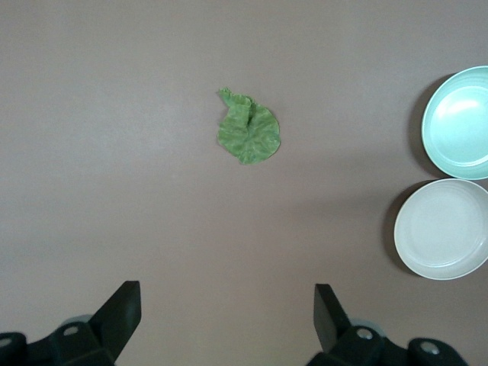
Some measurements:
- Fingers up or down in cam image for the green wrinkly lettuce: up
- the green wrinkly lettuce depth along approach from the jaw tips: 391 millimetres
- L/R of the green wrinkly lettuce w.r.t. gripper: right
